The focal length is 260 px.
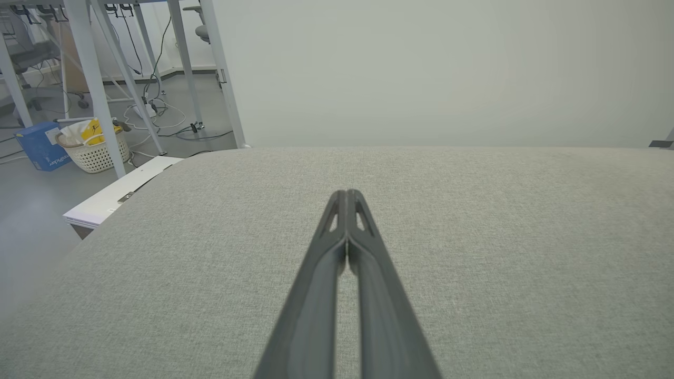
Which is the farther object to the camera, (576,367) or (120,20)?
(120,20)

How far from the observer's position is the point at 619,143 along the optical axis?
0.659 meters

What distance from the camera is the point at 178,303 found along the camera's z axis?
22.7 centimetres

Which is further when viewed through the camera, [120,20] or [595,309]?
[120,20]

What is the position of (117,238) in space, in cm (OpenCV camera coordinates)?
(-27.1, 7.2, 30.5)

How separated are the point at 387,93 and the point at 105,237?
0.611 m

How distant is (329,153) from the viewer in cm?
45.3

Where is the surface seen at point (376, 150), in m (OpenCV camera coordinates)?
(0.070, -0.054, 0.468)

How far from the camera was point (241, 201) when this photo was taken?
0.342 m

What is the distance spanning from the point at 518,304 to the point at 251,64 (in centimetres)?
68.9

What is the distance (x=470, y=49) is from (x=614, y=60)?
0.334 metres

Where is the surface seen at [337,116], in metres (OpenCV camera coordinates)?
(-0.001, -0.173, 0.694)

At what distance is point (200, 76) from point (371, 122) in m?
2.757

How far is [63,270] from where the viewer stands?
27.0 centimetres

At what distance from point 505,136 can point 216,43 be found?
2.556 ft

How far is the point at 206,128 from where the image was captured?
1586mm

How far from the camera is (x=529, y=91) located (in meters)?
0.610

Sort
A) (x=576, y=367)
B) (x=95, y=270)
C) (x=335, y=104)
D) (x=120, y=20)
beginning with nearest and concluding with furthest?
(x=576, y=367) < (x=95, y=270) < (x=335, y=104) < (x=120, y=20)

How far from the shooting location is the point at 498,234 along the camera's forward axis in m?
0.273

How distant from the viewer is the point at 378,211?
0.310 m

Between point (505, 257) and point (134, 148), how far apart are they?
5.583 ft

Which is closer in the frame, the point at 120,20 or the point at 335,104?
the point at 335,104

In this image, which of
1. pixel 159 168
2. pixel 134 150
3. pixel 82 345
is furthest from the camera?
pixel 134 150
